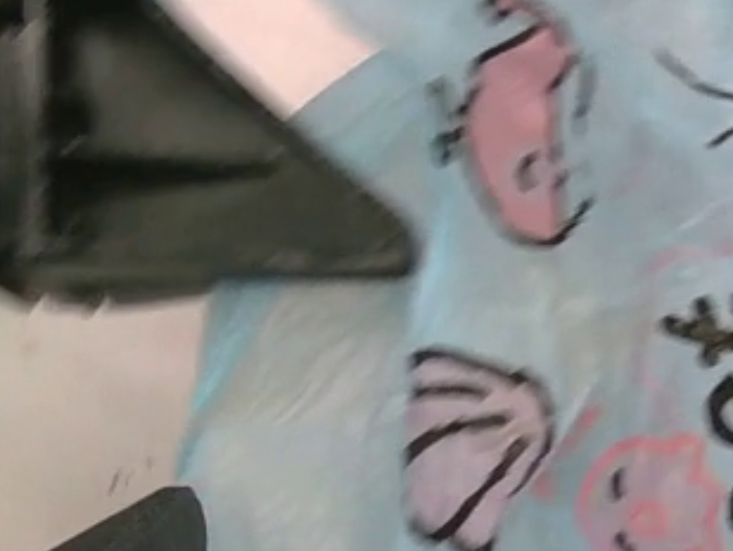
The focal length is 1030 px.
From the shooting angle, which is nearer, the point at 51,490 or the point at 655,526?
the point at 655,526

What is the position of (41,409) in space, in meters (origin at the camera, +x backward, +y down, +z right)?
(-0.466, 0.060, -0.140)

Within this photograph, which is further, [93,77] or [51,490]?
[51,490]

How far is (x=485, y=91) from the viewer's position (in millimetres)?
216

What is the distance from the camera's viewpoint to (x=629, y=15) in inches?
9.90

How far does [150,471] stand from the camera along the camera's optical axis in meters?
0.44

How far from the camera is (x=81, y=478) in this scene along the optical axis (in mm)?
444

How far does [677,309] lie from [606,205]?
0.03 metres

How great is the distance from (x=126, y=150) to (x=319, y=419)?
7.1cm

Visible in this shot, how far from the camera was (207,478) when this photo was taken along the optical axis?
23.6cm

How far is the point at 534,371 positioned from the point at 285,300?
59mm

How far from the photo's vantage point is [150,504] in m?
0.14

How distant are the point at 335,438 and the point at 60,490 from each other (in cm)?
25.2

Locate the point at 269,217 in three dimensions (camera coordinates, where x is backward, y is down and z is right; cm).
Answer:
(-23.4, -1.2, -2.0)

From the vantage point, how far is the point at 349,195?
0.768 feet

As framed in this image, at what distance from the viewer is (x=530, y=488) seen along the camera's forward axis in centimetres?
21.9

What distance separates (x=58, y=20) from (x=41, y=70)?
0.052 ft

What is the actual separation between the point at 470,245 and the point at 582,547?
0.233ft

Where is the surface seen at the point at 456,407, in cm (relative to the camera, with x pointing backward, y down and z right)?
(-21.8, 2.8, 2.0)

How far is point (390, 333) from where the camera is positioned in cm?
23.3
